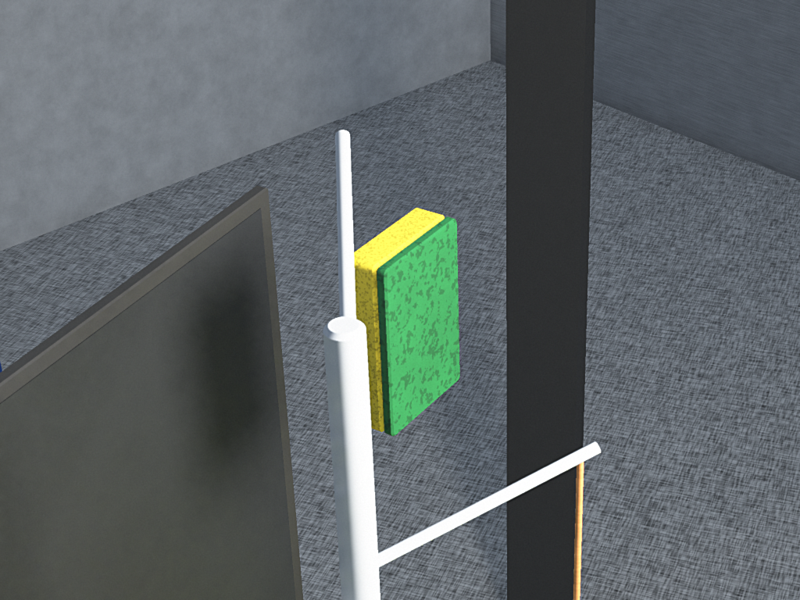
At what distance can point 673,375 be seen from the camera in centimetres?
313.4

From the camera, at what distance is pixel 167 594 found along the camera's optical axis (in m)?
0.93

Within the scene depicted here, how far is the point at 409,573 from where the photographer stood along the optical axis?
105.00 inches

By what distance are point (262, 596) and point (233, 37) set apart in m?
2.97

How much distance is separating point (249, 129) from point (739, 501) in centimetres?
172.1

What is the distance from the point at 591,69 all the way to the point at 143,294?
4.312 feet

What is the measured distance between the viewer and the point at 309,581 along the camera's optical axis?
8.719 feet

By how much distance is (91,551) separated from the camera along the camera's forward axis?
2.787 feet

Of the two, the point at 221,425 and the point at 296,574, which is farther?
the point at 296,574

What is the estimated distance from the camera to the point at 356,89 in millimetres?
4198

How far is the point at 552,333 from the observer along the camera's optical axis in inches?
88.49

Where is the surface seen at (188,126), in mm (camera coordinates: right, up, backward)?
(-503, 414, -3878)

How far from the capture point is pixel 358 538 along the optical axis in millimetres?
654

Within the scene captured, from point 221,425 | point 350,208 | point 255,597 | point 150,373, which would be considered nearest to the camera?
point 350,208

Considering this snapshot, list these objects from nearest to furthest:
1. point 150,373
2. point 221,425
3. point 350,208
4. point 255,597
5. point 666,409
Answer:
point 350,208 < point 150,373 < point 221,425 < point 255,597 < point 666,409

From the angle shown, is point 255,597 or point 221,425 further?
point 255,597

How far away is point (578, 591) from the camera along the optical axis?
72.2cm

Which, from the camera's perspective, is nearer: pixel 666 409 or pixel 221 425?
pixel 221 425

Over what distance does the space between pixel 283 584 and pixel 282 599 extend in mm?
11

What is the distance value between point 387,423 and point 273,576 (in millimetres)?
258

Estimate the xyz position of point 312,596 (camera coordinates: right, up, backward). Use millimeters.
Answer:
(-142, -478, -2626)

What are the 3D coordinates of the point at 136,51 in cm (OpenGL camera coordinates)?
(-59.8, 56.5, -369.8)

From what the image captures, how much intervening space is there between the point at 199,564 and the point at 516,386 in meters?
1.40
